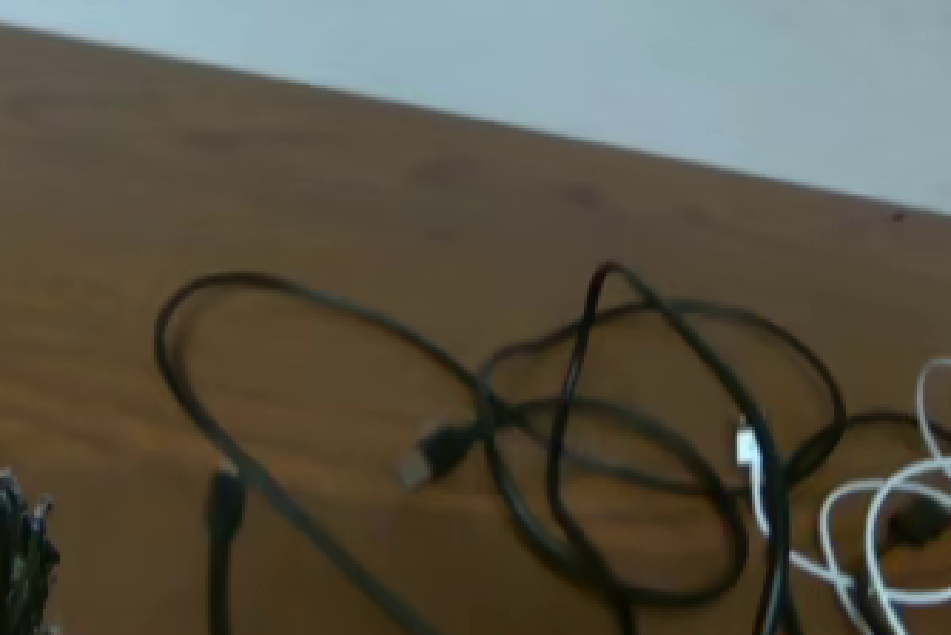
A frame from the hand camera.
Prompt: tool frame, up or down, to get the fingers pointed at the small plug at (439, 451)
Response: down

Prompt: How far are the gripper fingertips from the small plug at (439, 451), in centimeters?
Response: 27.1

